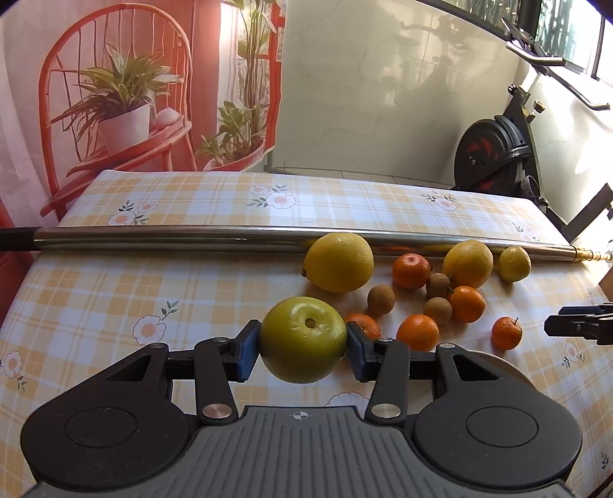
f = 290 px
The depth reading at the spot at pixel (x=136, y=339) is 21.1 cm.
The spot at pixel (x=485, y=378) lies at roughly 7.1 cm from the camera.
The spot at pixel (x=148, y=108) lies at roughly 52.1 cm from the camera.
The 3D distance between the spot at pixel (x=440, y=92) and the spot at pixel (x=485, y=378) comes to 156.1 cm.
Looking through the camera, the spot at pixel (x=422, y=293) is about 28.4 cm away.
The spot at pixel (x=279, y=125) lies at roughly 123.6 cm from the camera.
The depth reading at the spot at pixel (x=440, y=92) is 116.7 cm.
